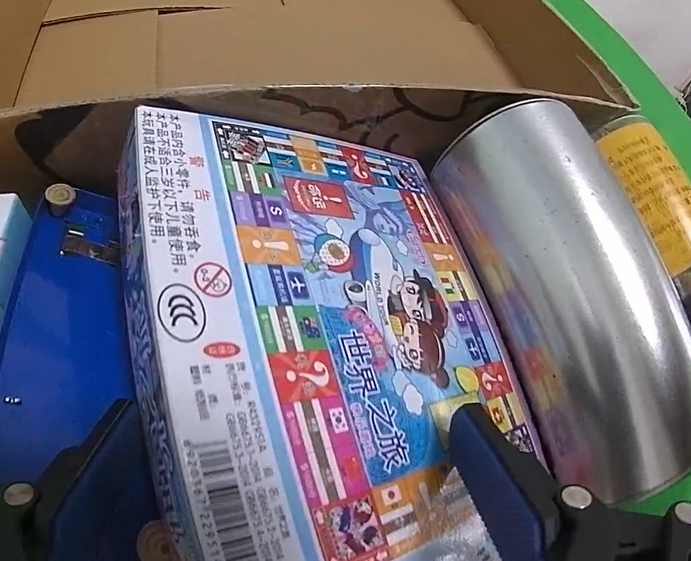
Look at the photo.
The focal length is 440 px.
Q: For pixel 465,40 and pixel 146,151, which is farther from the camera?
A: pixel 465,40
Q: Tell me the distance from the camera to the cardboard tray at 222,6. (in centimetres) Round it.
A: roughly 26cm
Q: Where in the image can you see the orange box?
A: not in the image
